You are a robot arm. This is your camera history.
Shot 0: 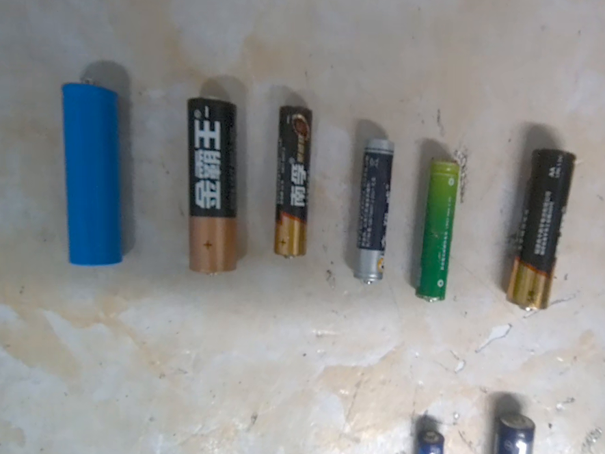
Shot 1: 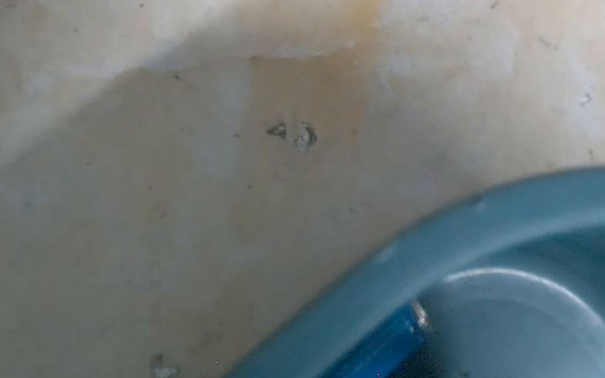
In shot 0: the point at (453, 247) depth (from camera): 151 millimetres
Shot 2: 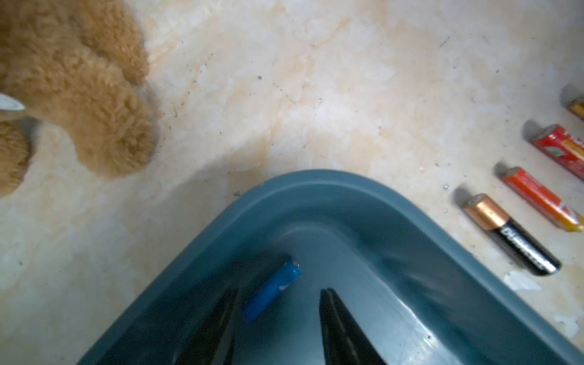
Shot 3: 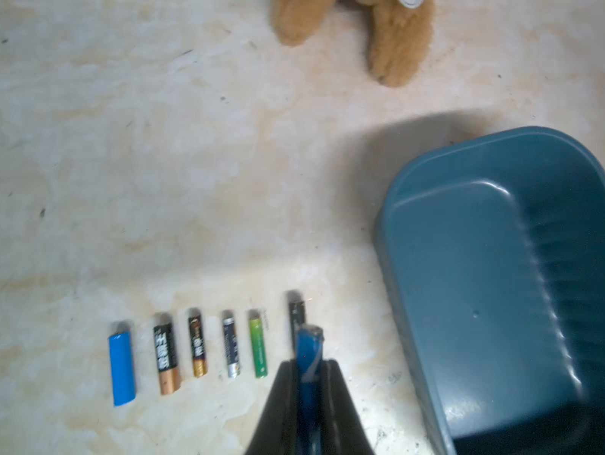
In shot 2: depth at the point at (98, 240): 145 millimetres
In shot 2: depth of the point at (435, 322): 114 millimetres
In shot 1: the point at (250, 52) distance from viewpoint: 119 millimetres
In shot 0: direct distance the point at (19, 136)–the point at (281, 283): 88 millimetres
